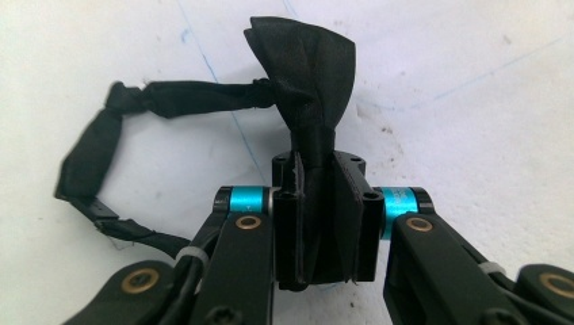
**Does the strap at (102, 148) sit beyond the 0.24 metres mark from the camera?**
no

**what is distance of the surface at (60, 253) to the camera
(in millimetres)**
122 millimetres

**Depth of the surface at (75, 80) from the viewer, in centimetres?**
15.1 centimetres

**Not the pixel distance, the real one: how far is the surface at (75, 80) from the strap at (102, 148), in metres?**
0.053 metres

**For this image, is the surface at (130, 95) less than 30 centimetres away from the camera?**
yes

